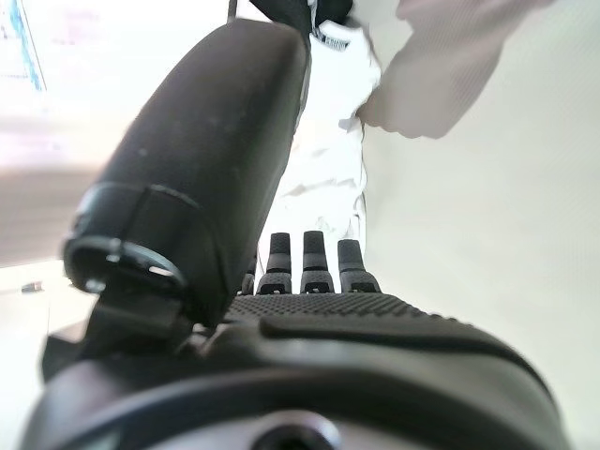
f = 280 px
The distance from the camera to point column 563, row 408 is 25 centimeters.
Along the camera's viewing axis, point column 495, row 327 is 30 centimeters out.
The scene depth at point column 489, row 19 is 27 centimeters.
The depth gap between point column 497, row 330 and the farther point column 333, row 198 is 17 centimeters.
The actual distance between point column 497, row 330 and point column 333, row 198 is close to 27 centimeters.
